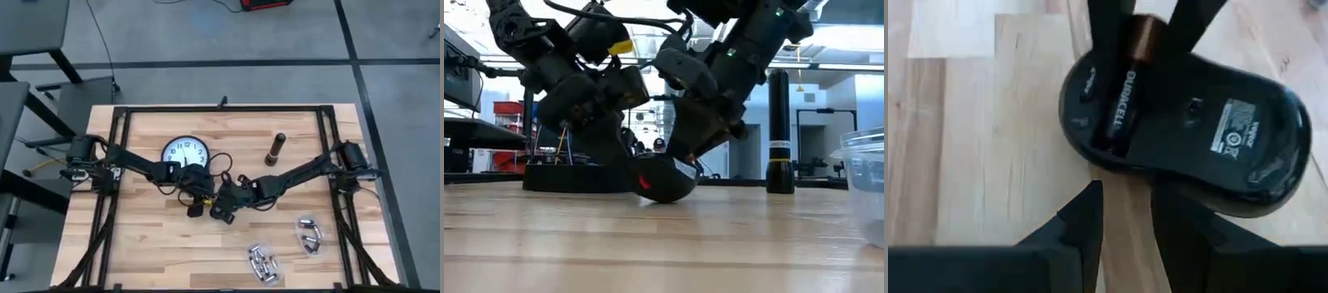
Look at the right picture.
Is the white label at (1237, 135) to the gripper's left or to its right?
Right
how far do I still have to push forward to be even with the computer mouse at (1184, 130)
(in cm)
1.0 centimeters
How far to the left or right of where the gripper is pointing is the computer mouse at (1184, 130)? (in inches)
0.9 inches to the right
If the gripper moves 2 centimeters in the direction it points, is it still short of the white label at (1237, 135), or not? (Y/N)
N
